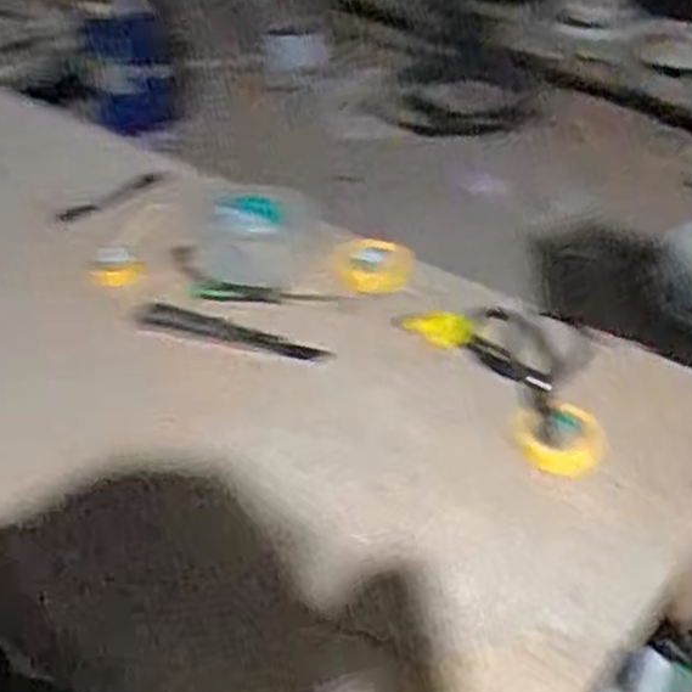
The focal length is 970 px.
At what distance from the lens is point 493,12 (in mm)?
2417

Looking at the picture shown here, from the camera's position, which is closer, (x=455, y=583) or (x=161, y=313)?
(x=455, y=583)

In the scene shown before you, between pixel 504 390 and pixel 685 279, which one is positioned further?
pixel 685 279

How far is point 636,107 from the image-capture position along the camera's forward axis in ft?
8.118

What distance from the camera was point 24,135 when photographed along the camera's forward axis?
1.083 m

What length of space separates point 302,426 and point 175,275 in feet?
0.782

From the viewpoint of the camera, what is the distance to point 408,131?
2777 mm

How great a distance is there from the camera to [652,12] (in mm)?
2128

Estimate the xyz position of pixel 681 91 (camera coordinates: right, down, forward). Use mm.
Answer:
(810, -612, 2326)

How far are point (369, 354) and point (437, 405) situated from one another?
0.089 metres

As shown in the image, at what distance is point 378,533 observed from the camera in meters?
0.693

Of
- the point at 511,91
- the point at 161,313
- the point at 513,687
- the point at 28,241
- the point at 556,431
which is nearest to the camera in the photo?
the point at 513,687

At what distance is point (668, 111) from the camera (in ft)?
8.053

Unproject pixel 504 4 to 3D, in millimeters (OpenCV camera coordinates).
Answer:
(383, -823, 2359)

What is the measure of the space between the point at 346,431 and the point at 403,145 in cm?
221.3

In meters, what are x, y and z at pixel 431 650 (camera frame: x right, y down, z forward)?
(0.056, 0.199, 0.621)

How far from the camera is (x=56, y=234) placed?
1.007m

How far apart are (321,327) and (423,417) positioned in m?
0.151

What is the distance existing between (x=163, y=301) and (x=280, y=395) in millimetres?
168

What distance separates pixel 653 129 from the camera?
249.6 centimetres

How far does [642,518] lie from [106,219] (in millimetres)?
623

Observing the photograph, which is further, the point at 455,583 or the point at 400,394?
the point at 400,394

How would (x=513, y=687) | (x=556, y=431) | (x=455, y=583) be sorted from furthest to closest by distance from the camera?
(x=556, y=431), (x=455, y=583), (x=513, y=687)
